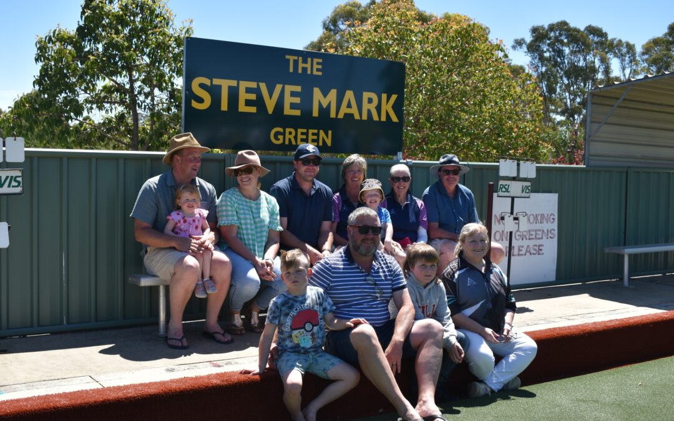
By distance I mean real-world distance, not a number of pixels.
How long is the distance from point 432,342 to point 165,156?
296 cm

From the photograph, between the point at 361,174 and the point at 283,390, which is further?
the point at 361,174

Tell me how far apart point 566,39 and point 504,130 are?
86.3 feet

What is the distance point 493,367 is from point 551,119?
40.6 metres

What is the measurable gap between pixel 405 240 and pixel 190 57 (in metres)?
2.72

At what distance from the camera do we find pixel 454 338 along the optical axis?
188 inches

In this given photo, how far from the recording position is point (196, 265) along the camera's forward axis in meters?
5.67

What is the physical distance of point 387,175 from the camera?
316 inches

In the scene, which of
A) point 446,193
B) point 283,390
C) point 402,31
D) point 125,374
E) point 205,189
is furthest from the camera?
point 402,31

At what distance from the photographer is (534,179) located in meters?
9.28

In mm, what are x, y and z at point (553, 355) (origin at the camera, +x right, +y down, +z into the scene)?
(1658, 1111, 5445)

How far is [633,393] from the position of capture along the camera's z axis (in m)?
5.02

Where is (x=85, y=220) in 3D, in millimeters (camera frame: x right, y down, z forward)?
(-2195, 87, 6211)

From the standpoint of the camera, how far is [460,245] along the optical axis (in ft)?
17.4

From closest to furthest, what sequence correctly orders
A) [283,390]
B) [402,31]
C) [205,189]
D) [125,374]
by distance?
[283,390]
[125,374]
[205,189]
[402,31]

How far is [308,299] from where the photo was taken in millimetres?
4336

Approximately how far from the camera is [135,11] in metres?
16.6

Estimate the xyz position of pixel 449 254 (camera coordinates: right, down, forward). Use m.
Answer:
(1.12, 0.44, 7.09)

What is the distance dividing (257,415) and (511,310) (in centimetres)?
219

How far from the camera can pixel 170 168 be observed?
672 centimetres

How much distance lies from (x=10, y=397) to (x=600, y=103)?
9218 millimetres

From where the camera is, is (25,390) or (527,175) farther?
(527,175)

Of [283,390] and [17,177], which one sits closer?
[283,390]
